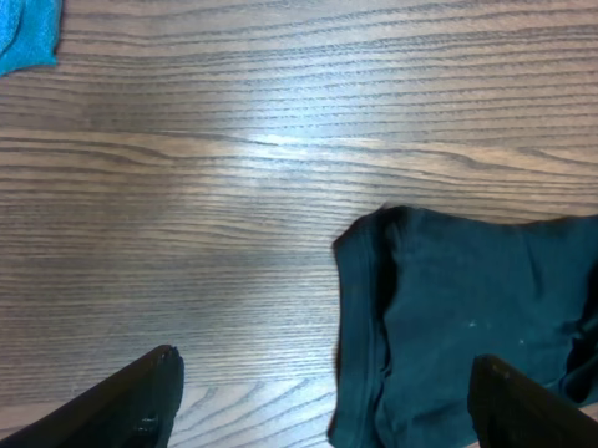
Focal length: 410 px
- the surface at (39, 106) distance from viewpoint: 22.2 centimetres
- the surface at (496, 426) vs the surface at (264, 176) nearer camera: the surface at (496, 426)
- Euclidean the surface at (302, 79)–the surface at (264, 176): 6.2 centimetres
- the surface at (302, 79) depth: 24.1 centimetres
